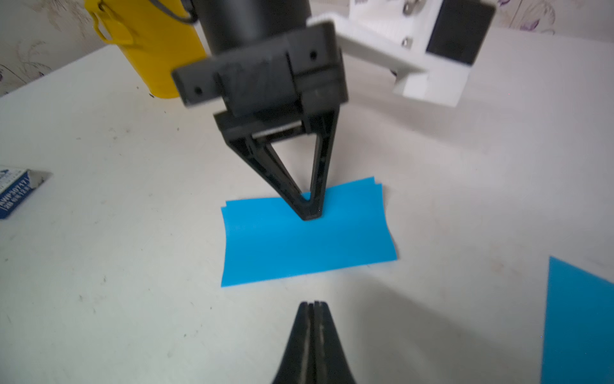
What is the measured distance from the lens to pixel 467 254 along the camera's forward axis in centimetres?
14.3

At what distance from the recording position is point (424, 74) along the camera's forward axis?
0.121 metres

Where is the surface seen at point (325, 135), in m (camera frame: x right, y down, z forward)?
(0.010, -0.030, 0.124)

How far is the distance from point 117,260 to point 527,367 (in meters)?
0.271

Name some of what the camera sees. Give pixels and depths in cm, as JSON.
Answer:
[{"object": "folded blue paper", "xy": [305, 245], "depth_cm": 15.8}]

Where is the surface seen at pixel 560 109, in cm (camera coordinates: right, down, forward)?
(24.2, -7.3, 20.6)

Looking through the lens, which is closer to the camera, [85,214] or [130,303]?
[130,303]

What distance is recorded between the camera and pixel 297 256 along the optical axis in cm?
15.4

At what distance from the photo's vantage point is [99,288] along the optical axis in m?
0.156

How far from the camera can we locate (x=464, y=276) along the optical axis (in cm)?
13.6

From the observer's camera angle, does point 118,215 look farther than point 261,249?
Yes

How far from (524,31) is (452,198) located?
0.994ft

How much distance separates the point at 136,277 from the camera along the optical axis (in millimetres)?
158

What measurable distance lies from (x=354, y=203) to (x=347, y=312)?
72 mm

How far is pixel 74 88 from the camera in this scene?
0.334 m

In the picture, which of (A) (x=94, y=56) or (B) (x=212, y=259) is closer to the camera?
(B) (x=212, y=259)

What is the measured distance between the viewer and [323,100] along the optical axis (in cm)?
9.6

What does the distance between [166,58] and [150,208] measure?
175mm
